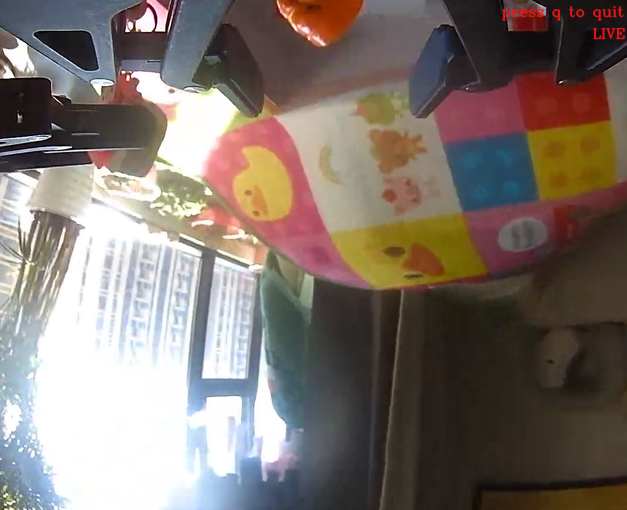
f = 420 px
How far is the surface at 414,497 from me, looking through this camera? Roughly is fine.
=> 79cm
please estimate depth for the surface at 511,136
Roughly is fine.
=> 42cm
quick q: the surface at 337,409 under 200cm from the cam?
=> Yep
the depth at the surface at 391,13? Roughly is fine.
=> 32cm
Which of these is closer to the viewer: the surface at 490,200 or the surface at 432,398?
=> The surface at 490,200
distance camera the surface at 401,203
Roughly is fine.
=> 55cm
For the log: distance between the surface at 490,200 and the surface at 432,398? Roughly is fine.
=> 60cm
